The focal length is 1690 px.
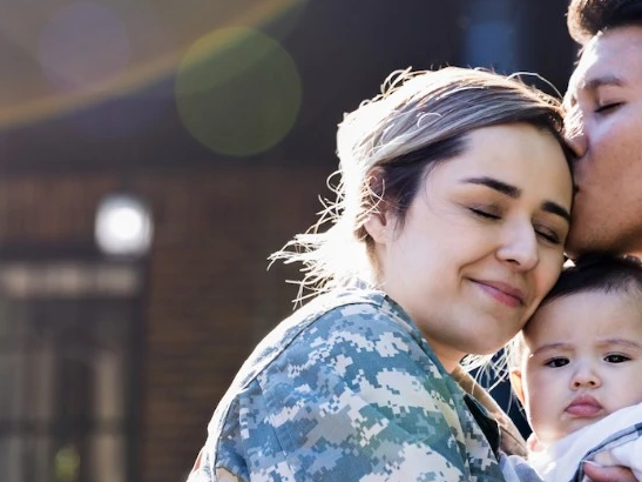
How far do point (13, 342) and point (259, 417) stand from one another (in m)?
7.69

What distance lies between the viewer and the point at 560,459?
2.48m

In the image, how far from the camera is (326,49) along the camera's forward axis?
7465mm

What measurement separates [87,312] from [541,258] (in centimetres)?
735

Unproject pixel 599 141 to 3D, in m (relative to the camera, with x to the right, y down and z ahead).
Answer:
(0.43, -0.15, 2.61)

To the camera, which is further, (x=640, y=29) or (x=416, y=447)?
(x=640, y=29)

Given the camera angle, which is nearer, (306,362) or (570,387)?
(306,362)

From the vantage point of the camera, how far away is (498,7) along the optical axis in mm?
5943

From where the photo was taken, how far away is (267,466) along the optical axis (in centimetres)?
199

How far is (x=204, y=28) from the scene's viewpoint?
289 inches

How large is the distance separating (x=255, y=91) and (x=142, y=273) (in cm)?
178

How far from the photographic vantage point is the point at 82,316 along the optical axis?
9.55 metres

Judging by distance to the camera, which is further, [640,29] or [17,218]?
[17,218]

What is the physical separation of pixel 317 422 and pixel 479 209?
47cm

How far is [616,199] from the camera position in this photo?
8.51ft

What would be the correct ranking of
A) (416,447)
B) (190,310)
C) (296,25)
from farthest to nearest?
(190,310) > (296,25) > (416,447)

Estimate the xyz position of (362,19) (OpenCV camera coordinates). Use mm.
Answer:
(174, -938, 7196)

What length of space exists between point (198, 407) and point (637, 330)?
6.53 meters

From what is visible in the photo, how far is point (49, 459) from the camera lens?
9.41 metres

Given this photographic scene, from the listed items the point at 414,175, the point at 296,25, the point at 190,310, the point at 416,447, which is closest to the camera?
the point at 416,447

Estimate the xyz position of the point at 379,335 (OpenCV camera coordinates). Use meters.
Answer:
(0.07, 0.12, 2.06)

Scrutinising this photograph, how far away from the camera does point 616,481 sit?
232 cm

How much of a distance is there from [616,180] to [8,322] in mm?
7342
